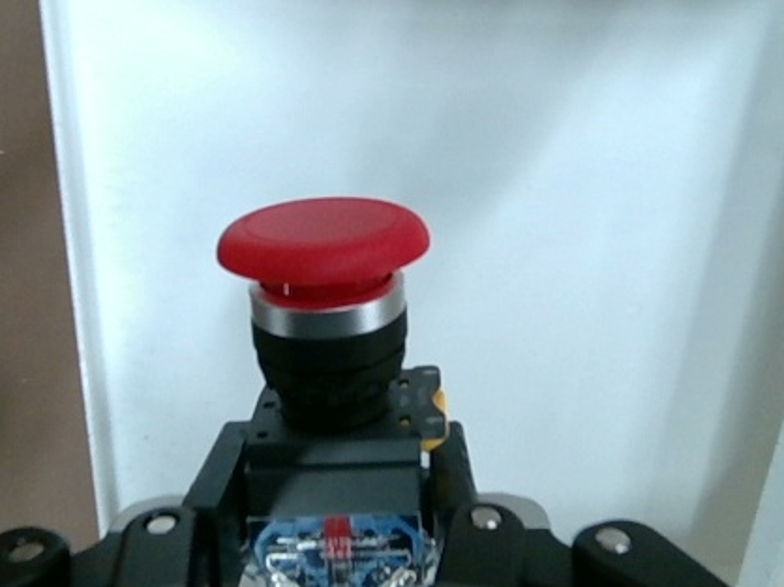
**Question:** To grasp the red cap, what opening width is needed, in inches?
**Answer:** approximately 1.5 inches

